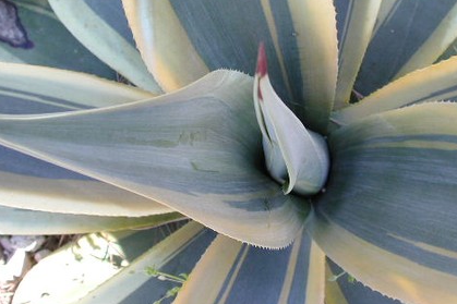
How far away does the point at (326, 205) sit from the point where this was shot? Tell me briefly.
0.871 m from the camera.

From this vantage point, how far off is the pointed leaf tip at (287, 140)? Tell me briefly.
Roughly 0.758 m from the viewpoint.

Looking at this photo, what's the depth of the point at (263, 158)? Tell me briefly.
Its depth is about 0.853 m.

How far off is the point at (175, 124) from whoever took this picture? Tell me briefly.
Its depth is about 0.763 m.

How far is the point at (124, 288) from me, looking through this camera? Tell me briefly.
The point at (124, 288) sits about 0.986 m away.

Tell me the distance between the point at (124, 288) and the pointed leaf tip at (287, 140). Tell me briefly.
Around 0.317 m.

